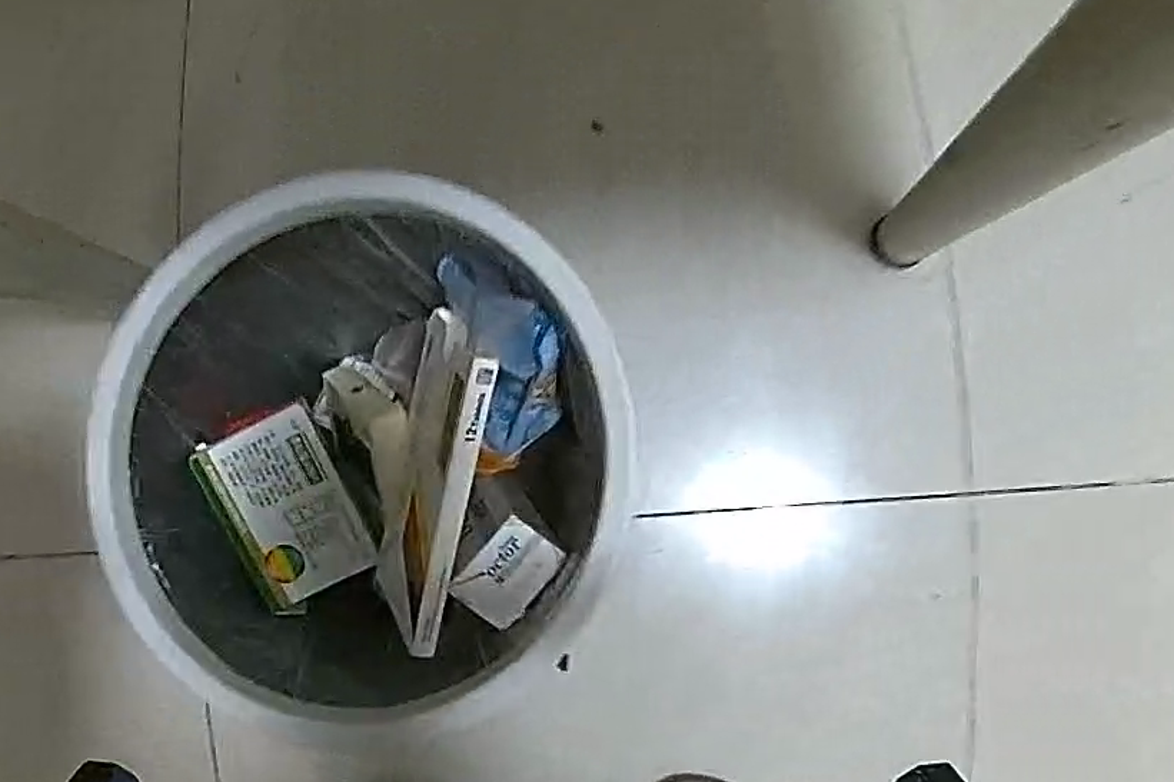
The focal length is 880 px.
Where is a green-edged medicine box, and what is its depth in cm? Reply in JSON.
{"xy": [282, 509], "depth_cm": 43.0}
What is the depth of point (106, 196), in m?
0.623
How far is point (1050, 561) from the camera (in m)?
0.566
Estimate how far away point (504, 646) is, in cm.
36.1
